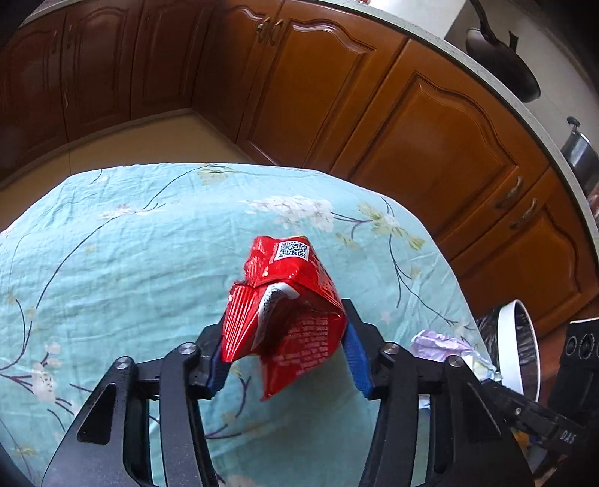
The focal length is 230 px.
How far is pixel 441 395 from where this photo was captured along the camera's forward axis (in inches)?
2.13

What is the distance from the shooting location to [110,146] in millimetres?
760

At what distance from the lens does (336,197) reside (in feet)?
0.77

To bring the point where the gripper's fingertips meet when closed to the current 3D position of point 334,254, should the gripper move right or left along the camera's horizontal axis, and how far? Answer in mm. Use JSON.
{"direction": "right", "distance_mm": 36}

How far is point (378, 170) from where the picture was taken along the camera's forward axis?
0.58 m

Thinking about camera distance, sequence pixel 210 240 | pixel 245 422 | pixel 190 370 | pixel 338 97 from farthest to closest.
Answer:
pixel 338 97 > pixel 210 240 > pixel 245 422 > pixel 190 370

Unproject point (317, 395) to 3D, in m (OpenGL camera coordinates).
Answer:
(0.017, -0.086, -0.113)

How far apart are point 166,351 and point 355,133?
648mm

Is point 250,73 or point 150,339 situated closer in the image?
point 150,339

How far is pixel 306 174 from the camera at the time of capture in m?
0.30

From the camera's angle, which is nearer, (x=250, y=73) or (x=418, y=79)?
(x=418, y=79)

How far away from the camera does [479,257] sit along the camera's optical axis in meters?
0.46

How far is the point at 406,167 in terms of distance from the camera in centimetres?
52.0

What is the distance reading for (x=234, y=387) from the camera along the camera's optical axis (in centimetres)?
10.2

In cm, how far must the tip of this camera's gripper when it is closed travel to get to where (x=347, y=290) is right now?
5.4

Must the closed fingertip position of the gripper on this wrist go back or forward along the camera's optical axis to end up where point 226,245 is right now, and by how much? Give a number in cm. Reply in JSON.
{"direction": "forward", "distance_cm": 1.9}

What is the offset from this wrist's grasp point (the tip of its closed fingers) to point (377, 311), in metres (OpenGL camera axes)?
(0.068, -0.015, -0.031)

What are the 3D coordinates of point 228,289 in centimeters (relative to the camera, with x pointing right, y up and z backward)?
(-3.6, -2.6, -13.3)

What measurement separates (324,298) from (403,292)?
0.13 meters

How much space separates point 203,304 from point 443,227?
61.0 cm

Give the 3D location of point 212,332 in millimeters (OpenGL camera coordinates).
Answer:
(-31, -35, -87)

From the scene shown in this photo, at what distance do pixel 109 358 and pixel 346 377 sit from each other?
139 millimetres

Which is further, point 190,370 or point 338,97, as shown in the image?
point 338,97

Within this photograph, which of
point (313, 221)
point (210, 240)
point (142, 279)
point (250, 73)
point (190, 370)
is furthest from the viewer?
point (250, 73)

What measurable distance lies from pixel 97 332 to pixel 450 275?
0.31m

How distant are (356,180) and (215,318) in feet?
2.04
